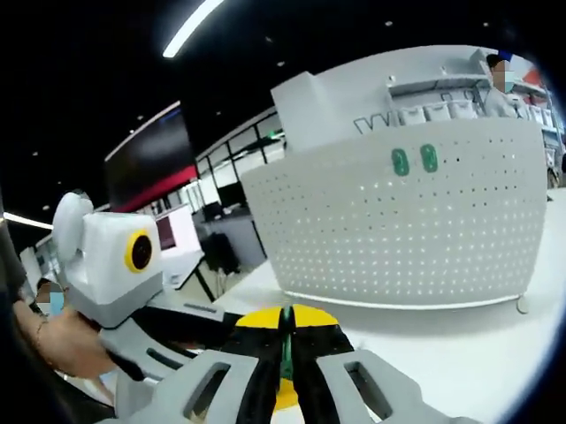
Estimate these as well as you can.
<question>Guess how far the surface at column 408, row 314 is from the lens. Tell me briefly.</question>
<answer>I'd say 30.7 centimeters.</answer>
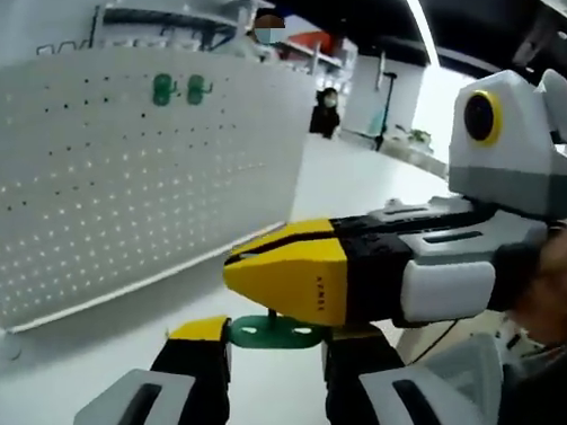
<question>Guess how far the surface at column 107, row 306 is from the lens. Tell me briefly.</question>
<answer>I'd say 29.5 centimeters.</answer>
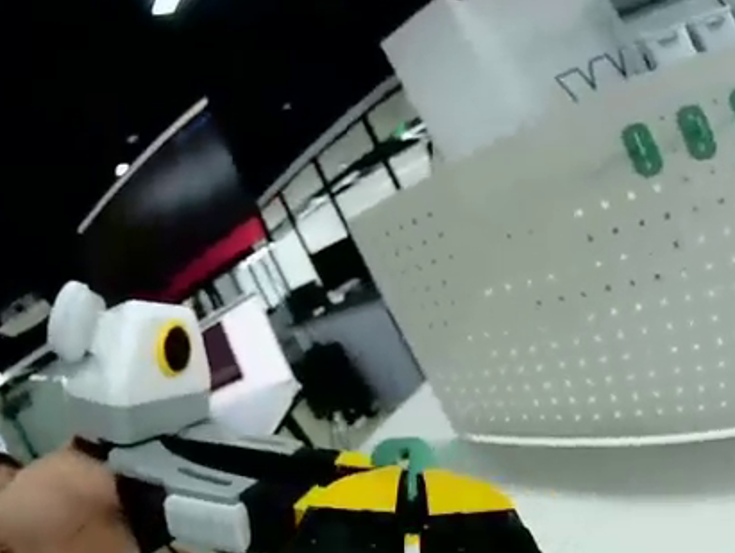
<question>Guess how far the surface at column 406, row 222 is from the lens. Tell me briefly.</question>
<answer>I'd say 44.3 centimeters.</answer>
